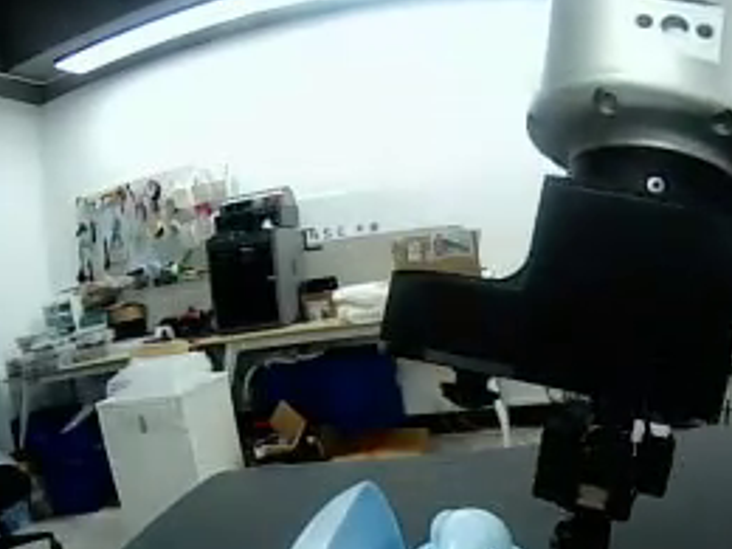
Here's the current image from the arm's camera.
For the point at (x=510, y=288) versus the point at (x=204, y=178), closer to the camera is the point at (x=510, y=288).
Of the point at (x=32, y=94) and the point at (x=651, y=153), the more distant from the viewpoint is the point at (x=32, y=94).
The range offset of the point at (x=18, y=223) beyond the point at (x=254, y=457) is 3.2 feet.
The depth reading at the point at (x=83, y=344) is 10.2 feet.
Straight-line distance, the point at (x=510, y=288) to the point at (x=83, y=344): 11.1 feet.
